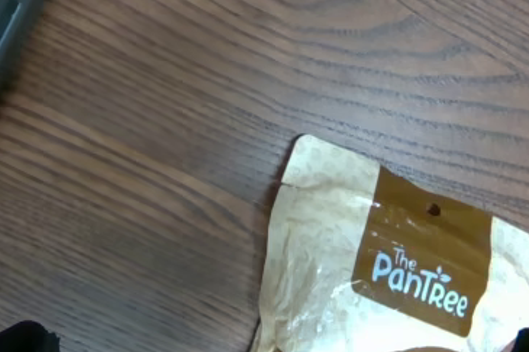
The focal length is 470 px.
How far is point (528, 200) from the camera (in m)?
0.251
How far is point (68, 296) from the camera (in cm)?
23.2
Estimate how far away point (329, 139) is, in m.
0.238
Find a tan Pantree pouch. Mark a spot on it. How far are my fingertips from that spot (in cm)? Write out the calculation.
Where the fingertips would meet: at (271, 350), depth ≈ 9.5 cm
Tan Pantree pouch: at (406, 277), depth ≈ 21.5 cm
Ahead = object depth - fingertip depth = 21.5 - 9.5 = 12.0 cm
Right of the fingertips ≈ 6.0 cm
Down from the fingertips ≈ 0.9 cm
Total distance = √(ahead² + right² + down²) = √(12.0² + 6.0² + 0.9²) = 13.4 cm
